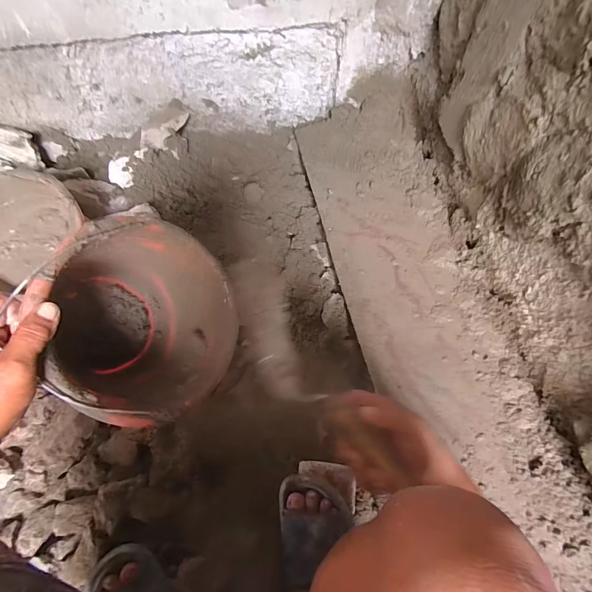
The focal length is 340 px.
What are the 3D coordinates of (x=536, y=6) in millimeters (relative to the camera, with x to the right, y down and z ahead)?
(346, -415, 511)

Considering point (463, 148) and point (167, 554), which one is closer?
point (167, 554)

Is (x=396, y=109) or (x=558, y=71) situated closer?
(x=558, y=71)

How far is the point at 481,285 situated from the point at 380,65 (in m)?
0.587

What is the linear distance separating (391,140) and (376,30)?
0.226 meters

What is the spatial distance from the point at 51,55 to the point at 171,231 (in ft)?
2.012

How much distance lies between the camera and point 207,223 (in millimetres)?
806

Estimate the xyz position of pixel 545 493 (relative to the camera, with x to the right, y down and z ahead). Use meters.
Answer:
(0.424, 0.337, 0.555)

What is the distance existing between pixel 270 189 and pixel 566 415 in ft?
2.533

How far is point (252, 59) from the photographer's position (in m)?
0.794

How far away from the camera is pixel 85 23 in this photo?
2.178 feet

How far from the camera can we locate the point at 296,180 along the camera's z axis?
34.99 inches

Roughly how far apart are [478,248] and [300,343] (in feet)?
1.471

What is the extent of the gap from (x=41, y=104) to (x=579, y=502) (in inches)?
53.82

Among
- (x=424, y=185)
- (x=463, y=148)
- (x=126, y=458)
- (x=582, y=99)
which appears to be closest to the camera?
(x=582, y=99)

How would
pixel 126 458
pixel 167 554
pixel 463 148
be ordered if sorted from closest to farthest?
pixel 167 554
pixel 126 458
pixel 463 148

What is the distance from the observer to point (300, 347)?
28.67 inches

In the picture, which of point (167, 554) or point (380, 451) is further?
point (167, 554)

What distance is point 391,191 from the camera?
0.856 m

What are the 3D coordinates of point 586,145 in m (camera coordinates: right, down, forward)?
(0.401, -0.206, 0.480)

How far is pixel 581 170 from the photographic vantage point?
48.7 cm

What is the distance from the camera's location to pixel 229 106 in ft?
2.962

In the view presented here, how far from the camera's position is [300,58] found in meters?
0.816
